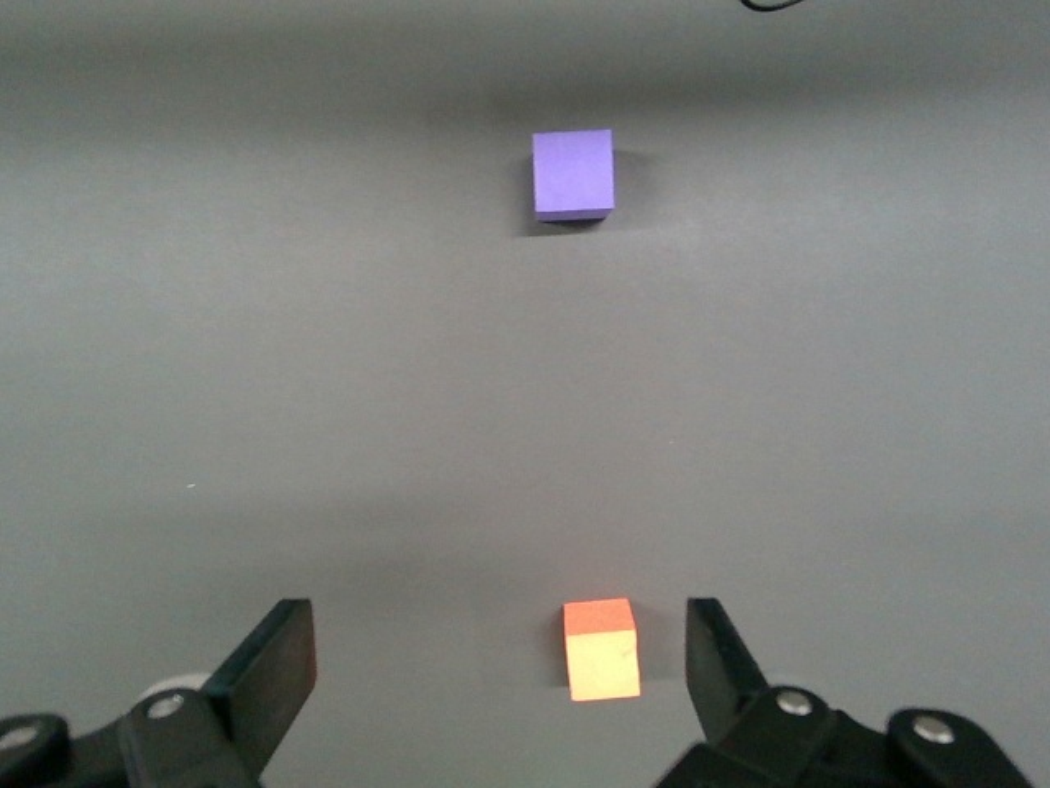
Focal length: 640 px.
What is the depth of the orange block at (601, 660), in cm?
54.4
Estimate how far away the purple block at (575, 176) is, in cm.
50.4
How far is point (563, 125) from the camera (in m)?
0.548
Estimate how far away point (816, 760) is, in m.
0.093
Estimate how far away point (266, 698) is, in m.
0.125
